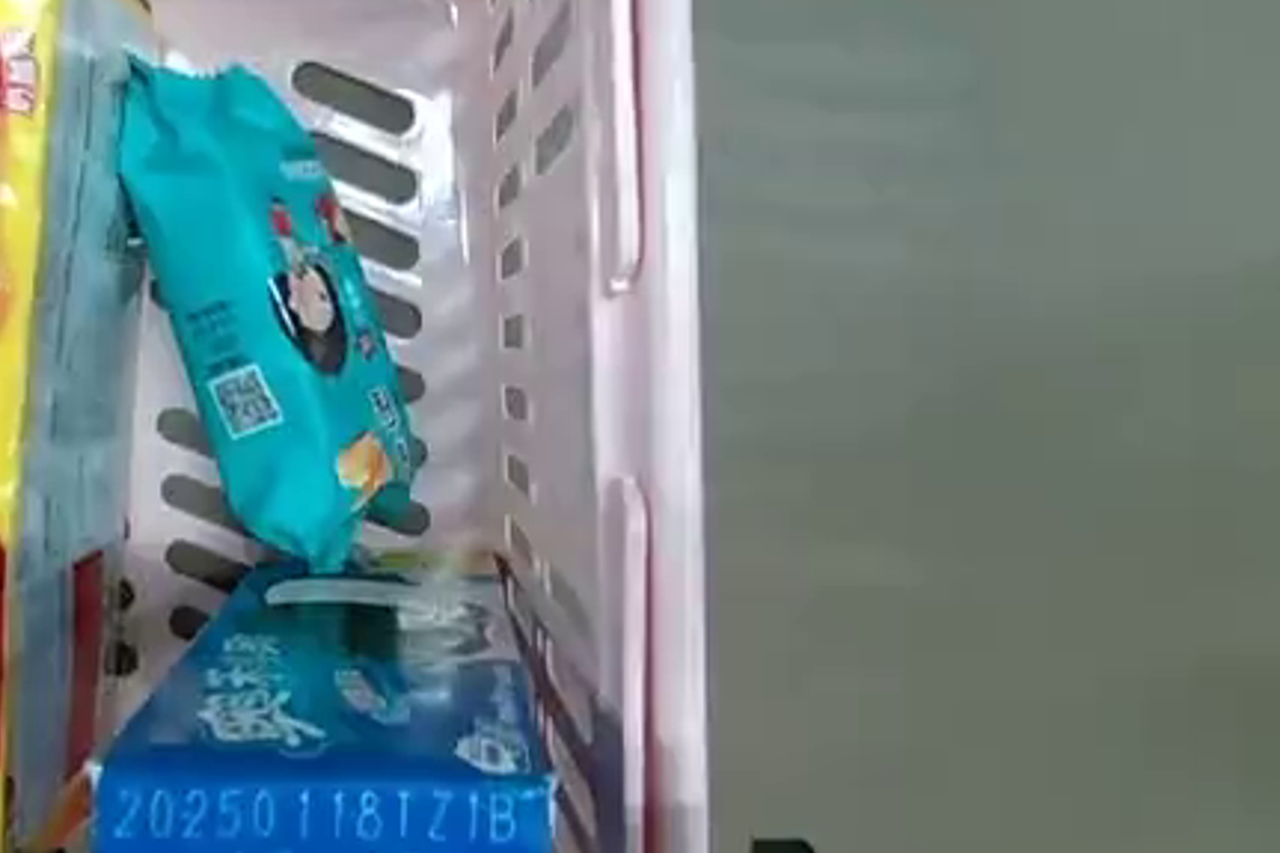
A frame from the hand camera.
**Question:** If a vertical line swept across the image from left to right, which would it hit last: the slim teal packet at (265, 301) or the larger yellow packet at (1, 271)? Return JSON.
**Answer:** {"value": "the slim teal packet"}

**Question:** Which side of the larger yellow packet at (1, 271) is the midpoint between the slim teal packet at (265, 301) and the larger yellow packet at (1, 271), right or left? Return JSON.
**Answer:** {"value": "right"}

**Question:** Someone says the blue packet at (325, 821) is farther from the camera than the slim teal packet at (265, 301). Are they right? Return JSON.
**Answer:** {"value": "no"}

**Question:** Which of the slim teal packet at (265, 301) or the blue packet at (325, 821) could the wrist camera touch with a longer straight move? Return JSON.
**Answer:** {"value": "the slim teal packet"}

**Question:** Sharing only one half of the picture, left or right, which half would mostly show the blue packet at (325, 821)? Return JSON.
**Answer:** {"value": "left"}

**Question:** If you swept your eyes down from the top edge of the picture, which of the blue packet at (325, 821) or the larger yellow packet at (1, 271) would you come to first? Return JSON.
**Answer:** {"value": "the larger yellow packet"}

